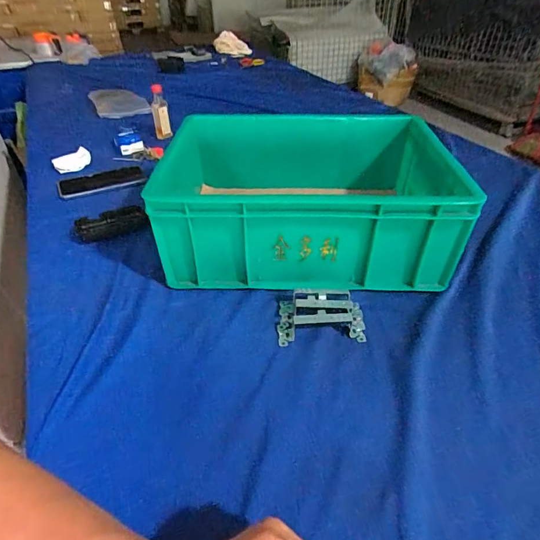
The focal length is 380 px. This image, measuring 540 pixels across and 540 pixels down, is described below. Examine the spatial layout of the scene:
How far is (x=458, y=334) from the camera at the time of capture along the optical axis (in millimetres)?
462

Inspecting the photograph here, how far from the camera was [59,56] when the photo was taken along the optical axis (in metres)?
1.591

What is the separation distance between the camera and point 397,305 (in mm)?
502

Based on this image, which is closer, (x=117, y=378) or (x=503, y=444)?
(x=503, y=444)

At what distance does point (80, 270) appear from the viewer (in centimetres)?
56.1

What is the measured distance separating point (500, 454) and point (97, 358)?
42.5 centimetres

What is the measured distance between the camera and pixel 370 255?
49.1cm

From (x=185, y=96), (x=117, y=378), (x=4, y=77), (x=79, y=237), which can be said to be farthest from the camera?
(x=4, y=77)

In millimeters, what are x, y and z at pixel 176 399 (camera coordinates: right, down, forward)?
(-100, 139, 406)

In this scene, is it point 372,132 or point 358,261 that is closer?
point 358,261

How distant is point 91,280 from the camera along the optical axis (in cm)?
54.1

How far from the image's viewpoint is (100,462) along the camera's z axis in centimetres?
34.8

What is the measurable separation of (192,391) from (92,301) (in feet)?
0.648

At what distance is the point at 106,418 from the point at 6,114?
173.1cm

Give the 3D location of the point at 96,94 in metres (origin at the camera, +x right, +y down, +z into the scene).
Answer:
(-0.509, -0.515, 1.123)

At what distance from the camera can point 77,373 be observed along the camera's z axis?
16.32 inches

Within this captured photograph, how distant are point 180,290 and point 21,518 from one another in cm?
30.6

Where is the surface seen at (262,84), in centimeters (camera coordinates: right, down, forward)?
(-2.8, -67.8, 139.1)

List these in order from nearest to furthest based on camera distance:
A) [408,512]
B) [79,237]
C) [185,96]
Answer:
[408,512] < [79,237] < [185,96]

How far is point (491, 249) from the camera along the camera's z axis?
581 mm

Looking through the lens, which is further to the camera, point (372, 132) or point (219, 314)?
point (372, 132)

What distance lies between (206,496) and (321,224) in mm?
307

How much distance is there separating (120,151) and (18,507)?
77.9cm
